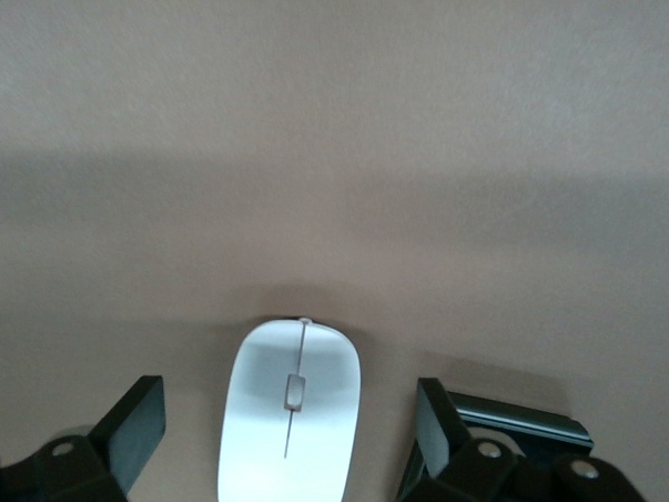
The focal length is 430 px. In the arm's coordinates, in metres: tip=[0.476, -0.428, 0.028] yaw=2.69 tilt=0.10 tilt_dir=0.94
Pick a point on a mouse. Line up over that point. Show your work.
Mouse: at (290, 419)
Spot straight below the gripper: (293, 384)
Error right in the picture ≈ -0.002 m
Error up in the picture ≈ -0.015 m
Picture right, in the arm's axes = (cos(yaw), sin(yaw)) = (cos(2.69), sin(2.69)) = (-0.900, 0.436)
Picture up, in the arm's axes = (-sin(yaw), cos(yaw)) = (-0.436, -0.900)
Move = error right · picture right + error up · picture up = -0.002 · (-0.900, 0.436) + (-0.015) · (-0.436, -0.900) = (0.008, 0.013) m
Target = tip + move = (0.476, -0.428) + (0.008, 0.013) = (0.484, -0.415) m
Length of the move = √(0.008² + 0.013²) = 0.015 m
Lined up already (within 0.02 m)? 0.015 < 0.02, so yes
